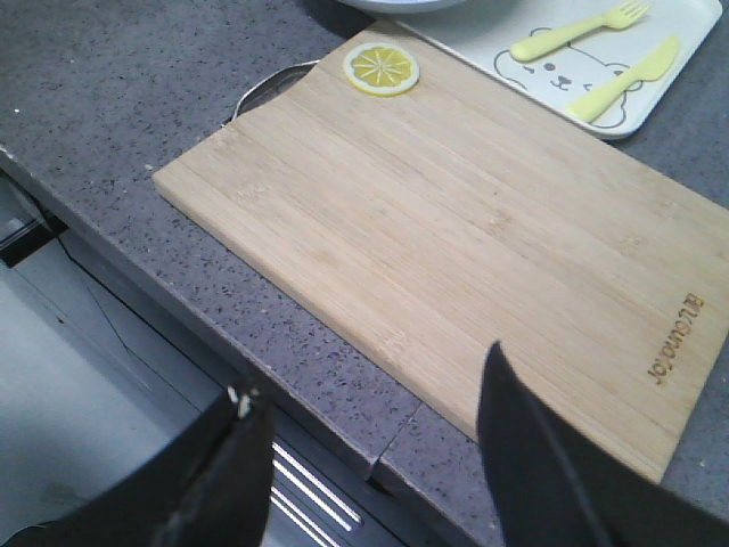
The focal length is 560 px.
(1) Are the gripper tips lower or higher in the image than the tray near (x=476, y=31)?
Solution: lower
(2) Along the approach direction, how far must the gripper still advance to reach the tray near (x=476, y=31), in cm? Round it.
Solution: 43
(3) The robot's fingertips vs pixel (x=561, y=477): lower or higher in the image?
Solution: higher
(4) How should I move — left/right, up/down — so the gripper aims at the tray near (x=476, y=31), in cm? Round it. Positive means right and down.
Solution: [+9, -8]
